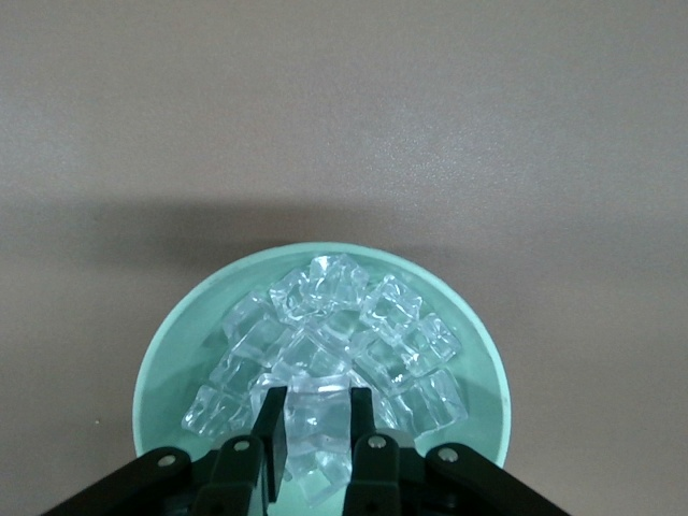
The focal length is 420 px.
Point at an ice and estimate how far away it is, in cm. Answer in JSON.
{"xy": [390, 309], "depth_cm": 16.2}
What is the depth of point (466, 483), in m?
0.098
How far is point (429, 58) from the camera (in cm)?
17.9
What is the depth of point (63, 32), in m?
0.176
